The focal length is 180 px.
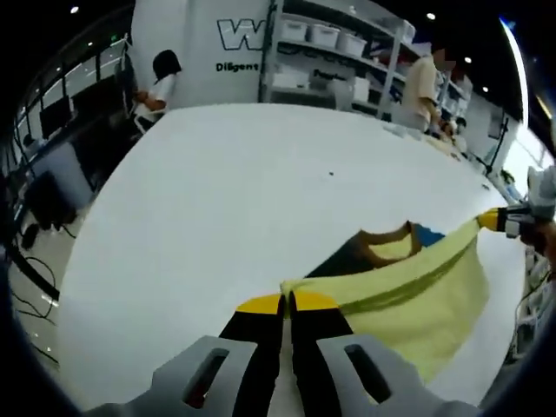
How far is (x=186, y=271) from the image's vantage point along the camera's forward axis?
0.175m

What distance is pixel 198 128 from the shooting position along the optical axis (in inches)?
18.54

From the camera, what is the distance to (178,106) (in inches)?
71.79

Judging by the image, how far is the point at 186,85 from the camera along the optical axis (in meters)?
1.688

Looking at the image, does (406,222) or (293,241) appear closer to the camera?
(293,241)

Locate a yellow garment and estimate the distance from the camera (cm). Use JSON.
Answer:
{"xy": [417, 295], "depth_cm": 15.1}

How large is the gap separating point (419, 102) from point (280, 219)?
151.2cm

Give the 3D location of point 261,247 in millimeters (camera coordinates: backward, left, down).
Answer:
(-212, 24, 45)

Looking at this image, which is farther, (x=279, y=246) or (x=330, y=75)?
(x=330, y=75)

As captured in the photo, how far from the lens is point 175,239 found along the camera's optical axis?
20.3 cm

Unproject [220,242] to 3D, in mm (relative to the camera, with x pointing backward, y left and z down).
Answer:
(-210, 74, 41)

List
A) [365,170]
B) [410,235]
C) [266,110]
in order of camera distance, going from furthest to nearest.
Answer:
[266,110] > [365,170] > [410,235]

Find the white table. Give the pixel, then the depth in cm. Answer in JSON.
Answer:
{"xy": [226, 201], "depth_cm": 26.2}

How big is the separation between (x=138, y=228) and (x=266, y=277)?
191mm

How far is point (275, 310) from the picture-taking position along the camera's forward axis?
89 millimetres

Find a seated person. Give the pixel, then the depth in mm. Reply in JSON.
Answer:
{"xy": [161, 82], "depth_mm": 1039}

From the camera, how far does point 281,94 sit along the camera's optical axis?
78.36 inches

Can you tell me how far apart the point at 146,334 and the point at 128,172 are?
0.335 m

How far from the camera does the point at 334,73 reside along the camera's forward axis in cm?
206.2

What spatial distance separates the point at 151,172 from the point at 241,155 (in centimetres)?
19.3
